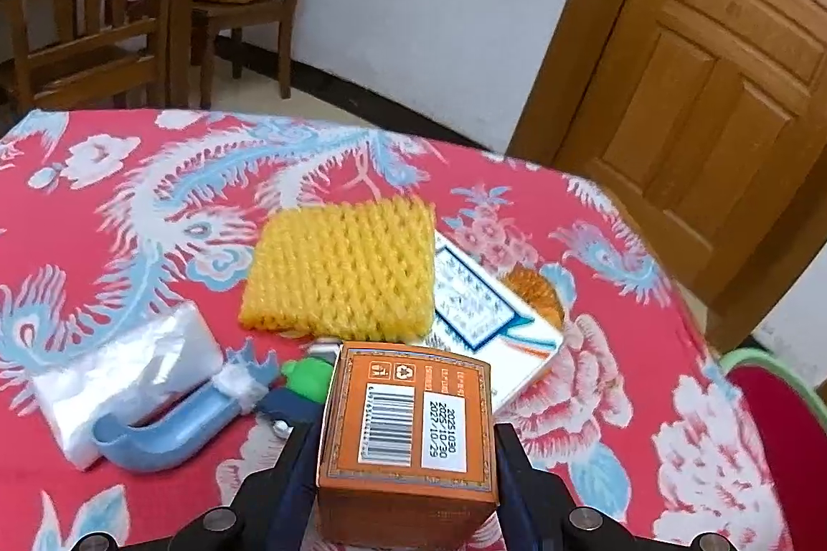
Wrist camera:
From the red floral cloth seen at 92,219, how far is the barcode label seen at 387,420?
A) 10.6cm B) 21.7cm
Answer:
B
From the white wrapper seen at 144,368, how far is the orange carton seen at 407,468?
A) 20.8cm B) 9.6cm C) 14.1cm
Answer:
B
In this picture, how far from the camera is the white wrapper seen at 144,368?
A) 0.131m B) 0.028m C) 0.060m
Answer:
A
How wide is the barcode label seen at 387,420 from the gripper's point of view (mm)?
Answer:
12mm.
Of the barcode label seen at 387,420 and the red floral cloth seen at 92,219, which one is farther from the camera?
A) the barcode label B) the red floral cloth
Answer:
B
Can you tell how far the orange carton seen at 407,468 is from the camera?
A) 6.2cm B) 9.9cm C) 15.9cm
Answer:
B
